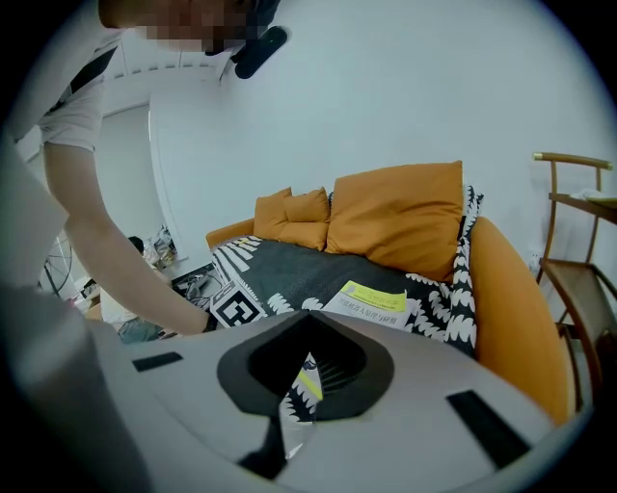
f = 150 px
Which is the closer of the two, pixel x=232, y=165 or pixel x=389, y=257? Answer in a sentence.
Pretty sure it's pixel x=389, y=257.

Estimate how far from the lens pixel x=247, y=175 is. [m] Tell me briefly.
Somewhere near 1.53 meters.

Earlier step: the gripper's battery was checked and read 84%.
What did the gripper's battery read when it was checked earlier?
84%

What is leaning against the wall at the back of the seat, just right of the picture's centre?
A large orange cushion.

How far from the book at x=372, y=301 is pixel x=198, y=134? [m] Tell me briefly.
Just about 2.38 meters.

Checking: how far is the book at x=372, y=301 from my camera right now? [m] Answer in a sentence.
The depth is 0.31 meters.

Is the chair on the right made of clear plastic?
No, it looks like brown wood.

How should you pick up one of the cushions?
Pinch a corner firmly and lift.

